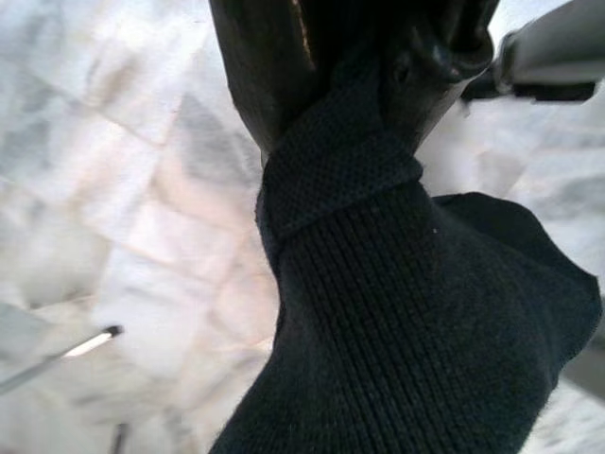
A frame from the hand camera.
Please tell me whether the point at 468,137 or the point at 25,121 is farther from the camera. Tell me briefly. The point at 25,121.
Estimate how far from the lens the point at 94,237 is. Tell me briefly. About 902 mm from the camera.
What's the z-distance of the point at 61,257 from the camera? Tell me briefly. 924 mm from the camera.
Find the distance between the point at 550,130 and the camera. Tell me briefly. Estimated at 716 mm.
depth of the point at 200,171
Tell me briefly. Estimated at 831 mm.
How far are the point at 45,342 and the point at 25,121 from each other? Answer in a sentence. My estimate is 565 mm.
